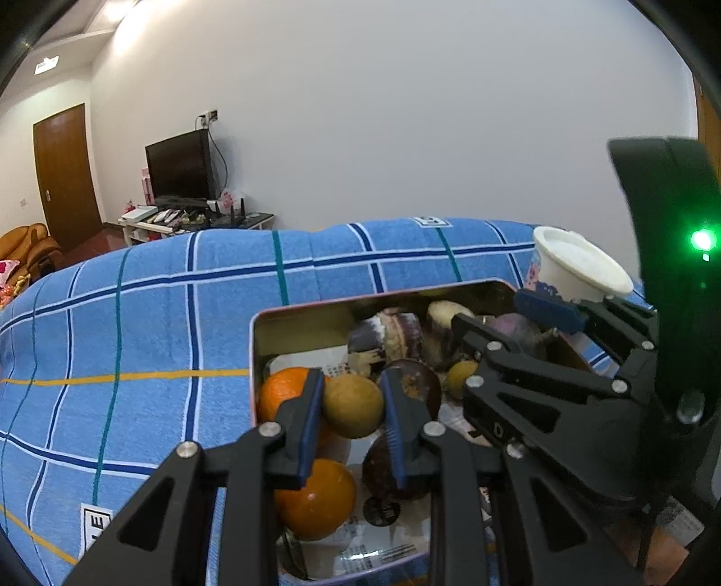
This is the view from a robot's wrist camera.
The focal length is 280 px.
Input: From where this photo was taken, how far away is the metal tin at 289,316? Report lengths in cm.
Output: The metal tin at 289,316 sits about 17.0 centimetres away.
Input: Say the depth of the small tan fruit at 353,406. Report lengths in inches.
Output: 3.8 inches, roughly.
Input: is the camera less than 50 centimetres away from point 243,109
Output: no
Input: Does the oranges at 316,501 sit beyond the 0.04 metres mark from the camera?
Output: yes
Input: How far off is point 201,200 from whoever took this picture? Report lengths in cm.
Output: Looks like 137.9 centimetres.
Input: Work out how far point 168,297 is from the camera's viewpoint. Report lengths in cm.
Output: Somewhere near 19.0 centimetres.
